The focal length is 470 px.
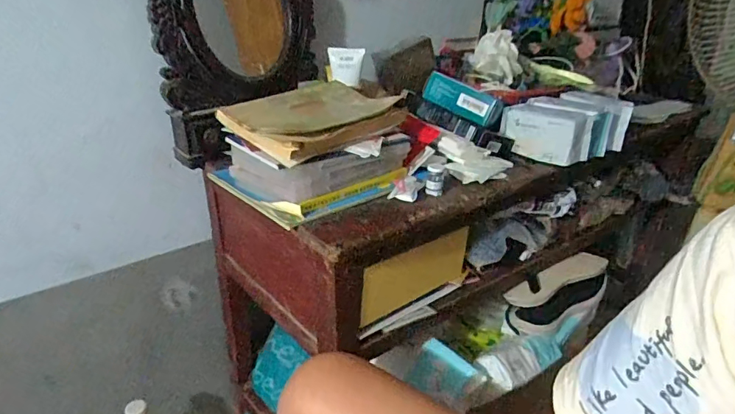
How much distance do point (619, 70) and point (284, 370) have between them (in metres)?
1.11

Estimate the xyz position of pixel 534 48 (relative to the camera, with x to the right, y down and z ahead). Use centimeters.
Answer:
(35.5, -33.8, 100.8)

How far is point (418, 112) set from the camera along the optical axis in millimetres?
781

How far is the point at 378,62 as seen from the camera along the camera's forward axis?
35.68 inches

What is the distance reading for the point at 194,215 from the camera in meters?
0.80

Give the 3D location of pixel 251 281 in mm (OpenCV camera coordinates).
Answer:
(-181, 115, 739)

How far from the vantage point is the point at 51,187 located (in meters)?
0.69

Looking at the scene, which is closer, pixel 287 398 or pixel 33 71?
pixel 287 398

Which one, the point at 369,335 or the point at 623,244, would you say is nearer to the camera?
the point at 369,335

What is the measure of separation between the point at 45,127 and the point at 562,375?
70.6cm

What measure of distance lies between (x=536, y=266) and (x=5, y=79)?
845 mm

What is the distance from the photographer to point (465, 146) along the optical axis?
26.99 inches

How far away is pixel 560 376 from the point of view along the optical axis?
1.154 feet

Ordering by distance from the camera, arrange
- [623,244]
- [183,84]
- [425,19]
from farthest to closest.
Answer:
[425,19] → [623,244] → [183,84]

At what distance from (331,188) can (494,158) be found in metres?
0.28

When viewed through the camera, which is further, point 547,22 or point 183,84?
point 547,22

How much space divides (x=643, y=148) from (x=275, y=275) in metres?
0.86

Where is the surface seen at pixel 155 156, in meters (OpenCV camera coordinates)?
(-0.327, -0.078, 0.730)

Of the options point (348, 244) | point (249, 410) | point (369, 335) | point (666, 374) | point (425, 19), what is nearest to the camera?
point (666, 374)

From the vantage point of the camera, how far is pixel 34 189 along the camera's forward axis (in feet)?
2.22

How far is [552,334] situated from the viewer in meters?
0.81

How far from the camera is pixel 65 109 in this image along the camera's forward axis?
65.5 cm

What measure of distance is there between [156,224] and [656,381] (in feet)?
2.38
